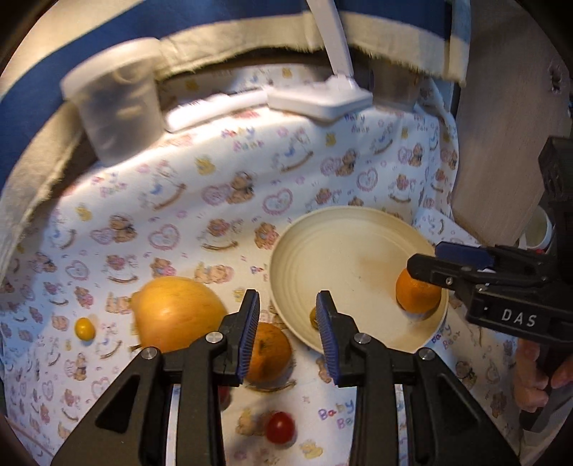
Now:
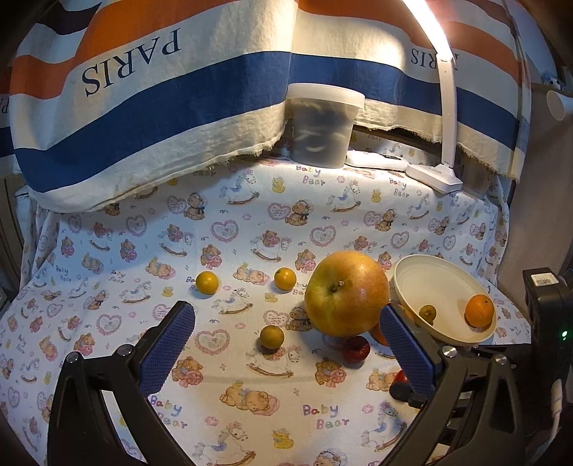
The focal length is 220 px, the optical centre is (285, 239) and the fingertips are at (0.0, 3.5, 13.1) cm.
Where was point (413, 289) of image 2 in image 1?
[310, 267]
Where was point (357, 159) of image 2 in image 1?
[177, 121]
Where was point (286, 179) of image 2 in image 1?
[86, 202]
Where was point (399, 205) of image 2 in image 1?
[252, 162]
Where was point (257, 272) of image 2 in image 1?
[123, 299]
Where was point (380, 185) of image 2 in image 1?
[206, 148]
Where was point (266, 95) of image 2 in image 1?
[20, 135]
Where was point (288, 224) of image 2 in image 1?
[120, 243]
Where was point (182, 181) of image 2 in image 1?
[25, 247]
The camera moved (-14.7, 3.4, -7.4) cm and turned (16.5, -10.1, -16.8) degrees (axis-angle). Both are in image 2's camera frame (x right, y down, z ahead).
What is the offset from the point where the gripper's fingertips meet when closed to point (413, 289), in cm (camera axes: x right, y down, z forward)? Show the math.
Same point in image 1: (310, 267)
Lens distortion: too large to triangulate
Estimated depth: about 28.4 cm
Right of the camera: about 19.2 cm
Down from the camera: about 7.4 cm
From the fingertips = (right, down, depth) - fingertips = (19.2, 7.4, 28.4) - (0.0, 3.5, 13.1) = (19.2, 3.9, 15.3) cm
Between the fingers? no
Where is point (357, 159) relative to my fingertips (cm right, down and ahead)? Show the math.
Same point in image 1: (177, 121)
Lens distortion: too large to triangulate
Estimated depth: about 29.8 cm
Right of the camera: about 10.6 cm
Down from the camera: about -11.8 cm
From the fingertips = (right, down, depth) - fingertips = (10.6, -11.8, 29.8) - (0.0, 3.5, 13.1) = (10.6, -15.3, 16.7) cm
Between the fingers? no
